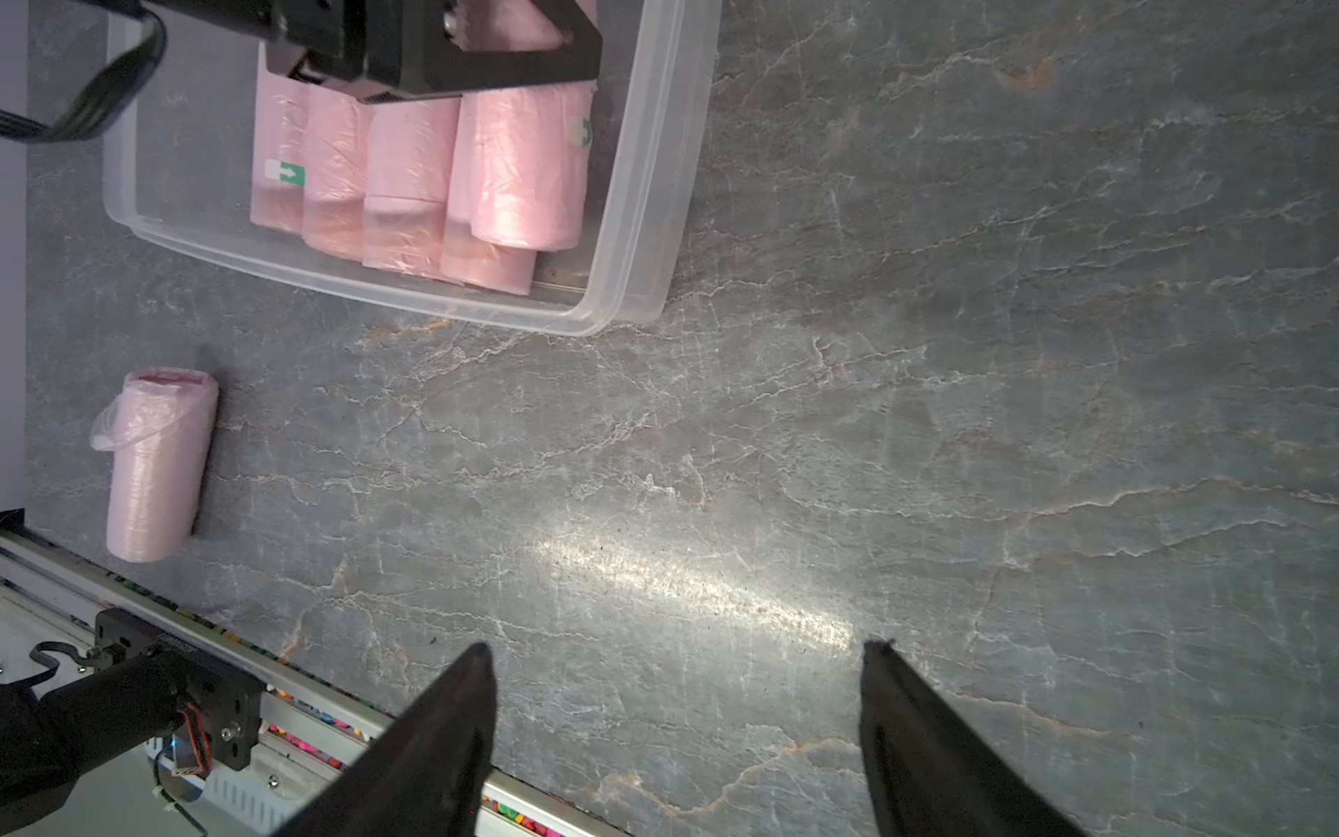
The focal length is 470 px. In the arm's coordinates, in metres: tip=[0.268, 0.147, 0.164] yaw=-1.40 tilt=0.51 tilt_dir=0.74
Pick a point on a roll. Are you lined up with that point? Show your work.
Roll: pixel (155, 425)
Spot straight below the gripper: (759, 504)
Gap right in the image ≈ -0.412 m
Gap up in the image ≈ 0.028 m
Image right, in the arm's axes = (cos(yaw), sin(yaw)) = (cos(-1.40), sin(-1.40)) = (0.170, -0.985)
Image up, in the arm's axes = (-sin(yaw), cos(yaw)) = (0.985, 0.170)
Move = gap right × image right + gap up × image up = -0.412 × (0.170, -0.985) + 0.028 × (0.985, 0.170) = (-0.042, 0.411) m
Goal = tip + move = (0.268, 0.147) + (-0.042, 0.411) = (0.226, 0.558) m
Distance to move = √((-0.042)² + 0.411²) = 0.413 m
Lined up (within 0.02 m)? 0.413 ≥ 0.02, so no
